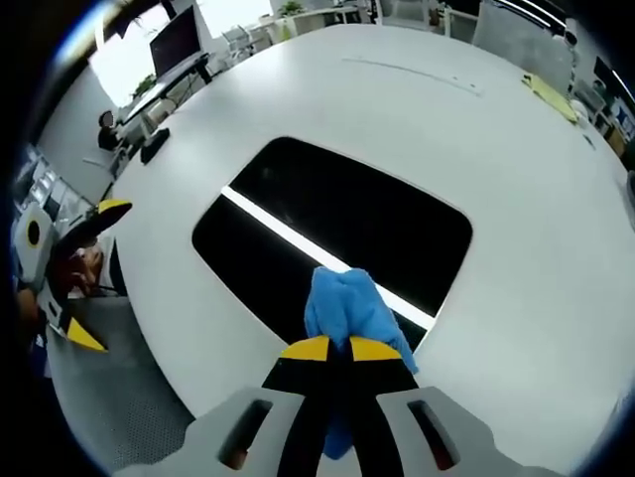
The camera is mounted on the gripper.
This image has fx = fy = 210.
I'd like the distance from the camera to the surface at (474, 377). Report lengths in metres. 0.103 metres
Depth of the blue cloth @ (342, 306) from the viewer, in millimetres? 112 millimetres
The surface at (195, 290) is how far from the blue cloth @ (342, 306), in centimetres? 14.7 centimetres
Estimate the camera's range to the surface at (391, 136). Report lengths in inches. 7.8 inches
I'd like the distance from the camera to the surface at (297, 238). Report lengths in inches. 6.5 inches
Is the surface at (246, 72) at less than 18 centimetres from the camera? no
